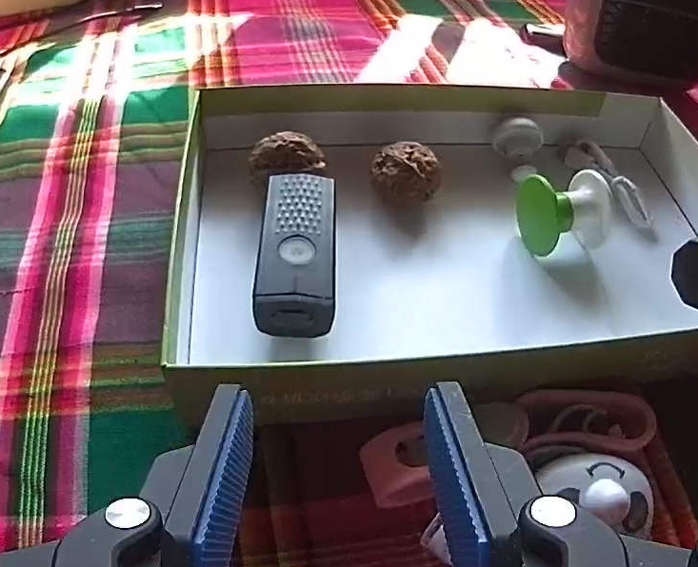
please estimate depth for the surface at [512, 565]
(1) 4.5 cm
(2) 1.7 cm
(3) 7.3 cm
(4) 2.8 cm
(3) 7.3 cm

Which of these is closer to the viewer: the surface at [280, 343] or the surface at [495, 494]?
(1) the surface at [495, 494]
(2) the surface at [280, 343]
(1) the surface at [495, 494]

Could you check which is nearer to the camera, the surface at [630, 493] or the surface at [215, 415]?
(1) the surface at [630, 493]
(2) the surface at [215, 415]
(2) the surface at [215, 415]

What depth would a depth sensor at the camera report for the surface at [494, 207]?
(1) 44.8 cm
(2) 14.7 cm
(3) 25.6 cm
(3) 25.6 cm

